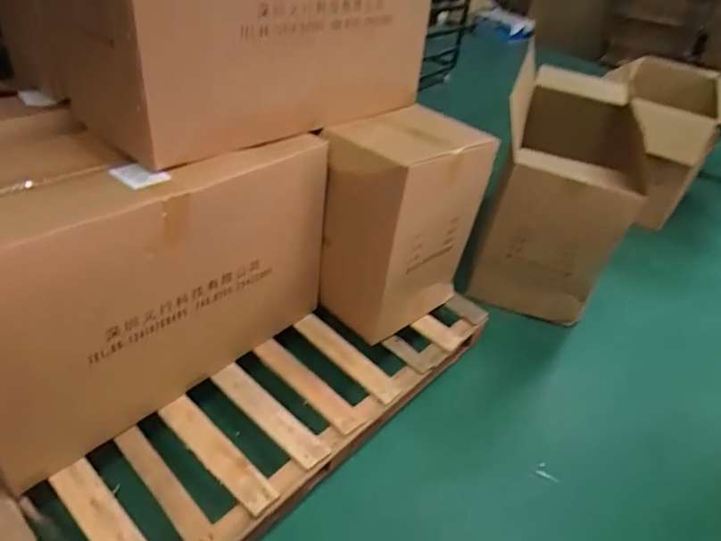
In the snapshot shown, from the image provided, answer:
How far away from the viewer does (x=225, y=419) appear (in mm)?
1244

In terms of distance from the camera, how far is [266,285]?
1231 mm

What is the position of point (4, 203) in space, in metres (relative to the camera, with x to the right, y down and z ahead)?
(-0.629, -0.118, 0.920)

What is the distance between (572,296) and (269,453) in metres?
1.021

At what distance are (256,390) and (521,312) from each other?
0.861 meters

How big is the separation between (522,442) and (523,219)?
0.620 m

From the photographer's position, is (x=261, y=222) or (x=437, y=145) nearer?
(x=261, y=222)

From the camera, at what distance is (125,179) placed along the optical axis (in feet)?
3.248

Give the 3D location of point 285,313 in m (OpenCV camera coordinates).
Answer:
(-0.193, 0.111, 1.334)

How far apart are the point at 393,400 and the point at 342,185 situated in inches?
21.35

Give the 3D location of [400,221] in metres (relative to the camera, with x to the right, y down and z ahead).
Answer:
(0.096, -0.118, 1.259)

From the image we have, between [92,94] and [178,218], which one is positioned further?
[92,94]

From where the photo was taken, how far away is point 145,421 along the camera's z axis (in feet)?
3.743

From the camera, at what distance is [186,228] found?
989 millimetres

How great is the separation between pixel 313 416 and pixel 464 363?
0.516 metres

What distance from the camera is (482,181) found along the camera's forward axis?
4.309ft

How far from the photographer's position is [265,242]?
113.8 centimetres

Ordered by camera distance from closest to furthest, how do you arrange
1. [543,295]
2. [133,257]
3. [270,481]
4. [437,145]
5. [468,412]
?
[133,257], [270,481], [437,145], [468,412], [543,295]

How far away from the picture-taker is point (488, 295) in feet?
5.445

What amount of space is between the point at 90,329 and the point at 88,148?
38.8 centimetres

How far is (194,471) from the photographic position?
1083 millimetres

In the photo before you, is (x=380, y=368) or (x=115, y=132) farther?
(x=380, y=368)

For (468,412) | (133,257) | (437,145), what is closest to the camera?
(133,257)
